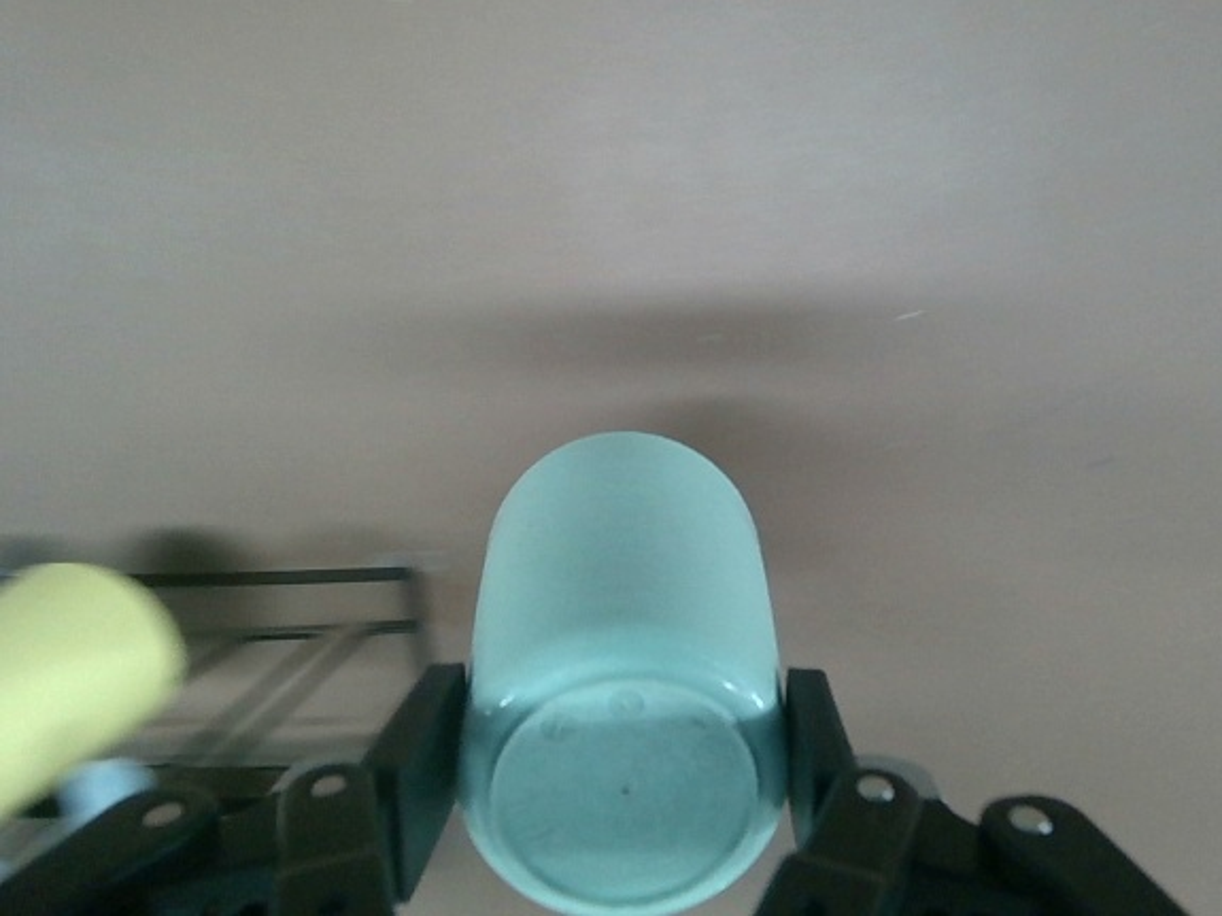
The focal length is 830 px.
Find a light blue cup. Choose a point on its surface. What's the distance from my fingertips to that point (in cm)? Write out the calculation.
Where the fingertips would meet: at (631, 708), depth ≈ 16.4 cm
Light blue cup: at (621, 766), depth ≈ 13.6 cm
Forward = object depth - fingertip depth = 13.6 - 16.4 = -2.8 cm
Right of the fingertips ≈ 0.0 cm
Down from the fingertips ≈ 0.0 cm
Distance = sqrt(forward^2 + right^2 + down^2) = sqrt((-2.8)^2 + 0.0^2 + 0.0^2) = 2.8 cm
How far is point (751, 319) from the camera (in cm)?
36.2
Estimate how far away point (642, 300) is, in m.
0.363
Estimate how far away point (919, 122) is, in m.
0.342
